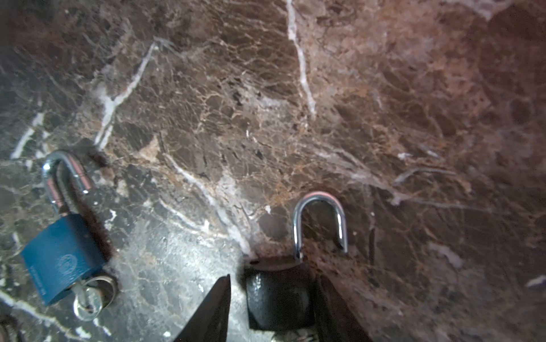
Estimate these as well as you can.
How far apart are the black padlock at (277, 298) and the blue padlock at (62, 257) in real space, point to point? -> About 124 mm
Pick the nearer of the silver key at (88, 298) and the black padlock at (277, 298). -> The black padlock
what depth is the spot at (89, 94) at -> About 125 mm
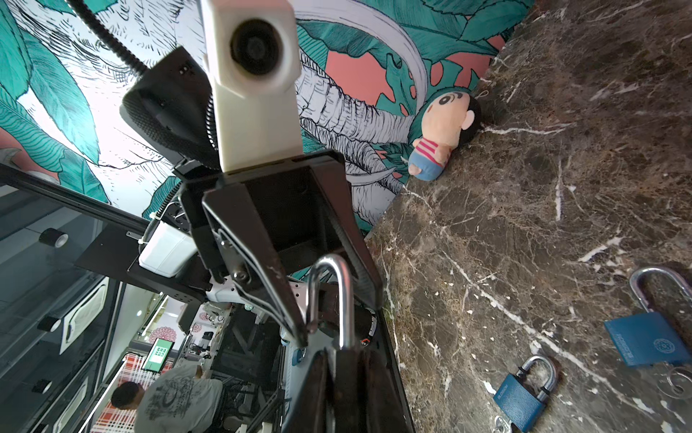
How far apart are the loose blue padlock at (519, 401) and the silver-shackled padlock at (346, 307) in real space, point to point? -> About 285 mm
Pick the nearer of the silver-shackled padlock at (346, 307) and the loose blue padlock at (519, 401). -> The silver-shackled padlock
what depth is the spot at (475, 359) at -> About 320 mm
